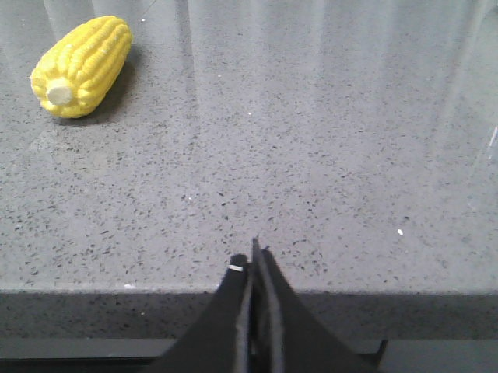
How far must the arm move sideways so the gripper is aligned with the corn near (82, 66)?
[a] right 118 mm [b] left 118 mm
[b]
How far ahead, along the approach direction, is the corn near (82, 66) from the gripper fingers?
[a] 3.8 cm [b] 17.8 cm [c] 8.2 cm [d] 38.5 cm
[b]
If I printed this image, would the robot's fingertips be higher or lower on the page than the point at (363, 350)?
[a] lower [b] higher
[b]
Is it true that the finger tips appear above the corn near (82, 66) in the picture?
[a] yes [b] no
[b]
